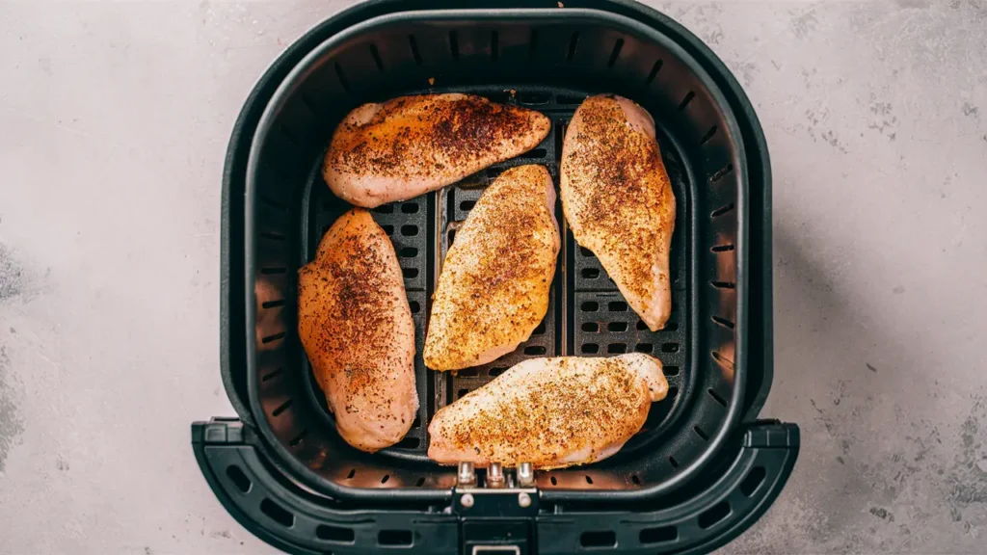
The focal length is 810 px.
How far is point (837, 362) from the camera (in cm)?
45.4
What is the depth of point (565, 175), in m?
0.441
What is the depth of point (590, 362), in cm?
43.3
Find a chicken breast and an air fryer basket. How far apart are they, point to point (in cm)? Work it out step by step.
Chicken breast: pixel (360, 330), depth ≈ 43.7 cm
Air fryer basket: pixel (430, 222), depth ≈ 44.9 cm
Difference in the image plane ≈ 7.0 cm
Depth difference = 44.9 - 43.7 = 1.2 cm
Total distance = sqrt(difference in the image plane^2 + depth difference^2) = sqrt(7.0^2 + 1.2^2) = 7.1 cm
